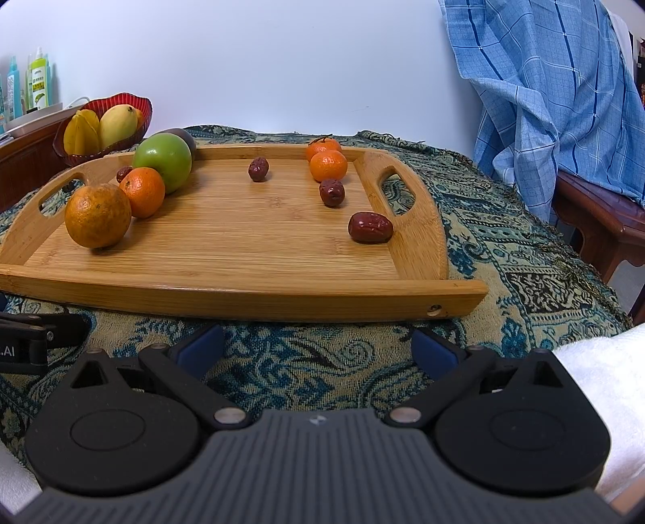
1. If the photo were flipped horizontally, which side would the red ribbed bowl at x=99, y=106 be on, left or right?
right
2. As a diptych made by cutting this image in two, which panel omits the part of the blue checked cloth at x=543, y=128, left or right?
left
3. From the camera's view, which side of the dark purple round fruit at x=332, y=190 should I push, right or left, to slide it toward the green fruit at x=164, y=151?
right
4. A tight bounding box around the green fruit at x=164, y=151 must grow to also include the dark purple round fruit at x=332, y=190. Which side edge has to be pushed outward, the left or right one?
right
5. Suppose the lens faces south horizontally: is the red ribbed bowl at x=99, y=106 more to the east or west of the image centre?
east
